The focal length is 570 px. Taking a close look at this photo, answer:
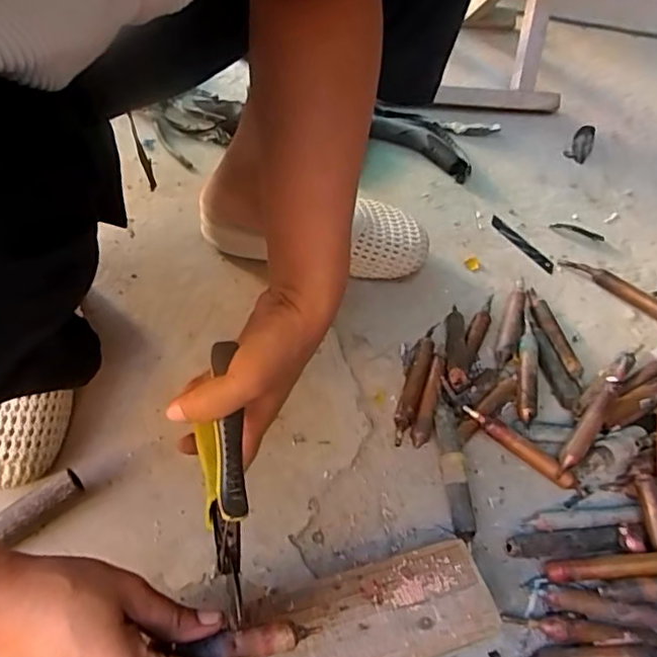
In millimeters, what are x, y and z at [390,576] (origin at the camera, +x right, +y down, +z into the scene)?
(46, 187, 430)

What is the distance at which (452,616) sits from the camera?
16.50 inches

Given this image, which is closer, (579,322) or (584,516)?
(584,516)

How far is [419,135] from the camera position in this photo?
765mm

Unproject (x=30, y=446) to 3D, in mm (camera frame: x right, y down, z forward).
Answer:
(-245, 98, 459)

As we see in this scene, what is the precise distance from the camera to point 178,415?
1.136 feet

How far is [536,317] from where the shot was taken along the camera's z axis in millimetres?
641

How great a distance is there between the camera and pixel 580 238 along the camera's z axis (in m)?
0.72

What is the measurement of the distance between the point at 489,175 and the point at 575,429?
37.8cm

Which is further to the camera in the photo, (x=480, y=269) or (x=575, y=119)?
(x=575, y=119)

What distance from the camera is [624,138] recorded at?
861 mm

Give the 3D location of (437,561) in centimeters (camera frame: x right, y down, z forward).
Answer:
(8.4, 18.0, 44.1)

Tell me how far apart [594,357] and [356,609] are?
0.38m

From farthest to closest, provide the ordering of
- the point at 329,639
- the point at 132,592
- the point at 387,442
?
the point at 387,442, the point at 329,639, the point at 132,592

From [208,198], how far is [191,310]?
0.12m

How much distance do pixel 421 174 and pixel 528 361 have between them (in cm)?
29.4

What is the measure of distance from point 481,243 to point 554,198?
0.15m

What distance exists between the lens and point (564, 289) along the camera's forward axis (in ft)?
2.24

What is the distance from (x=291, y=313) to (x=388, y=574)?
0.725 ft

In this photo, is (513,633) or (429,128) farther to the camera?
(429,128)

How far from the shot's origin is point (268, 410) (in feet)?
1.24

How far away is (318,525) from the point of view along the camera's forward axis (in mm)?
491

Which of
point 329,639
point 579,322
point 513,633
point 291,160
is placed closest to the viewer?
point 291,160
